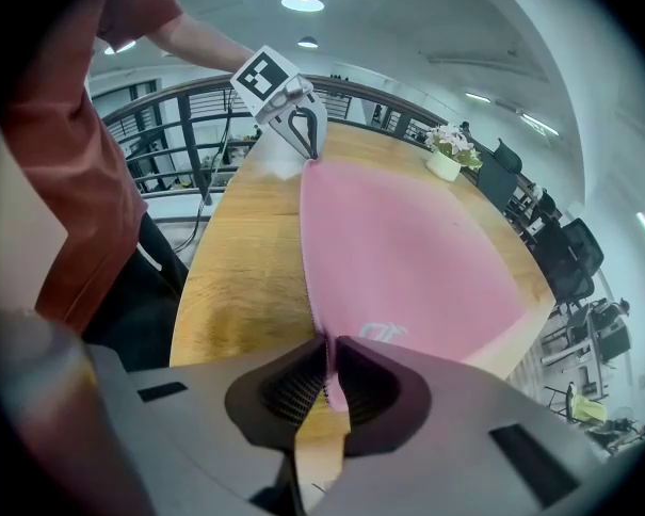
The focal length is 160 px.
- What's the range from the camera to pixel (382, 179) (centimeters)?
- 31 centimeters
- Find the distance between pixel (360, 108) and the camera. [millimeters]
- 3679 millimeters
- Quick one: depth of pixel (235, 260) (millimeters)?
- 156 millimeters
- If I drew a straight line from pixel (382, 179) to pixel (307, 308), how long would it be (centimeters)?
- 31 centimeters
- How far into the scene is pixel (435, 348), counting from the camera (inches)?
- 5 inches
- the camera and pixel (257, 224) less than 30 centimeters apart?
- yes
